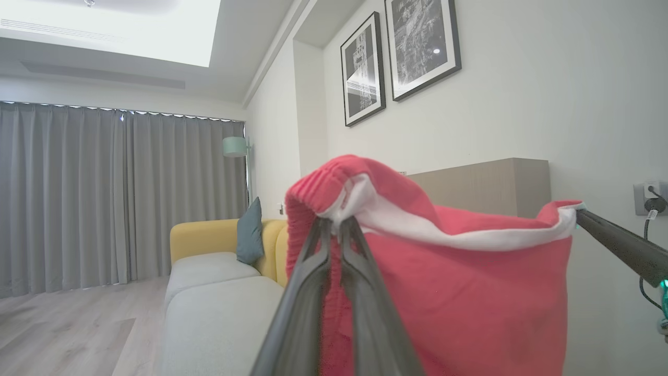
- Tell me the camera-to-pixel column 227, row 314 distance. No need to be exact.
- 1.0 metres
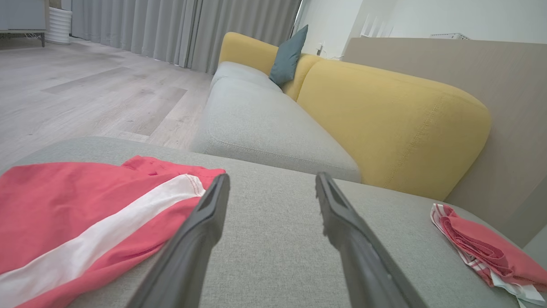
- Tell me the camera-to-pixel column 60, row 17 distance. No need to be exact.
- 2.3 metres
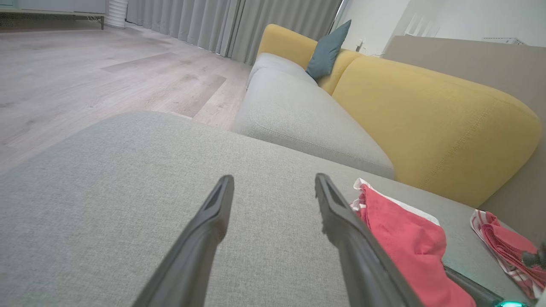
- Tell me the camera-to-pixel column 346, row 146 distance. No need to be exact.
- 0.7 metres
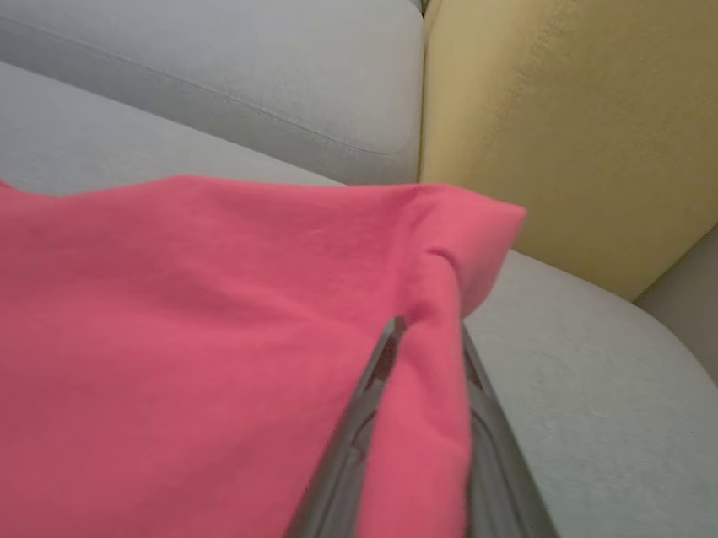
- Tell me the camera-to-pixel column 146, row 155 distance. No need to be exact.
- 0.3 metres
